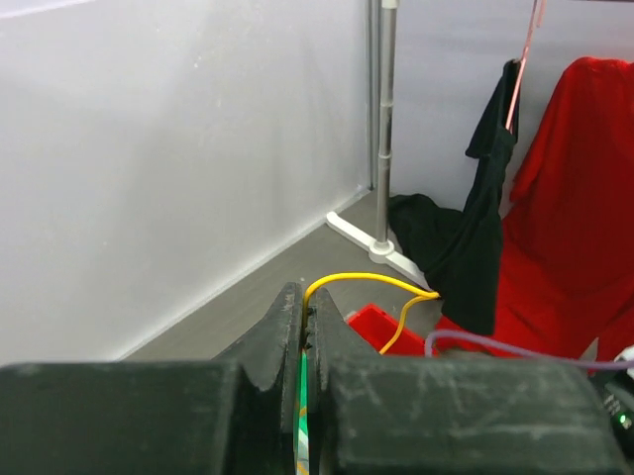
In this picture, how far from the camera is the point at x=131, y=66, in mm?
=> 645 mm
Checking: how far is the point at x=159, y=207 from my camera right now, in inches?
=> 30.3 in
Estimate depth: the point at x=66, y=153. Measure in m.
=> 0.626 m
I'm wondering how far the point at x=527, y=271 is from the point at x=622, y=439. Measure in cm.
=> 52.3 cm
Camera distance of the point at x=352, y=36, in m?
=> 0.949 m
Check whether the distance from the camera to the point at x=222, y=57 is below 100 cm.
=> yes
